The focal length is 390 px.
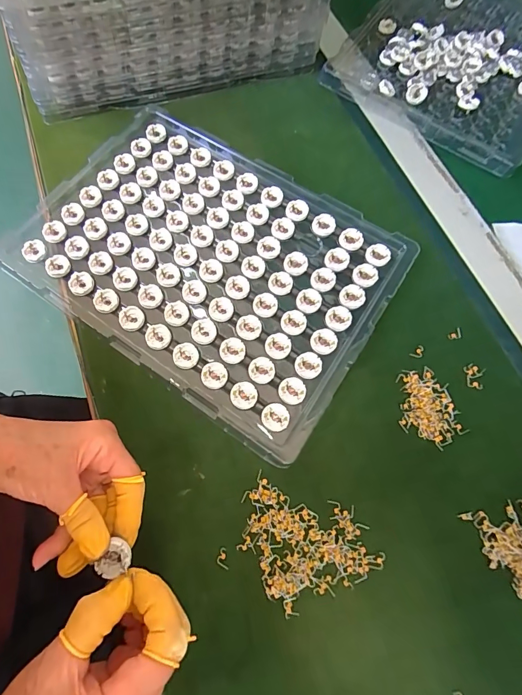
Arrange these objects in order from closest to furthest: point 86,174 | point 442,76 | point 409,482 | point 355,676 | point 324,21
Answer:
1. point 355,676
2. point 409,482
3. point 86,174
4. point 324,21
5. point 442,76

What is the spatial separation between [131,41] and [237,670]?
0.567 meters

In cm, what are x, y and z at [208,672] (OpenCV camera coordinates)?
(-3.9, 22.6, 28.3)

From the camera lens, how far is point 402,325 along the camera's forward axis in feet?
1.278

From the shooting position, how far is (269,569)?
1.018ft

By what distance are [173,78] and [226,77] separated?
2.59 inches

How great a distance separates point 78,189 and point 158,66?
17.0cm

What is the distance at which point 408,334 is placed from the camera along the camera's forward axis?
38.9cm

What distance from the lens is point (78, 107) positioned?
41.5 centimetres

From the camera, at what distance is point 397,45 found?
0.510 metres

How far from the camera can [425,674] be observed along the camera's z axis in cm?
30.6

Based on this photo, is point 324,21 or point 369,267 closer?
point 369,267

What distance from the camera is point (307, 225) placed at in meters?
0.410

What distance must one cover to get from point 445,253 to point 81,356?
375 mm

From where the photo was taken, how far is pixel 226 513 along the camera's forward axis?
12.56 inches

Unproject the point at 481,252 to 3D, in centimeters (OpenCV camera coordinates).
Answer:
(22.4, -10.1, 43.7)

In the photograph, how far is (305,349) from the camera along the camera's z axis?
1.192 ft

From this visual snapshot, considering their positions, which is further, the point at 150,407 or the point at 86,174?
the point at 86,174

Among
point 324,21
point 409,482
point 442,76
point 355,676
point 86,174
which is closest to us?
point 355,676

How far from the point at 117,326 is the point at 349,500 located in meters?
0.247

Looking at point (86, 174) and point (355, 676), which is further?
point (86, 174)

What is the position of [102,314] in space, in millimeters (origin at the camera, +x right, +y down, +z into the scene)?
(-149, -31, 347)

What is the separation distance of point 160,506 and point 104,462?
0.254 feet
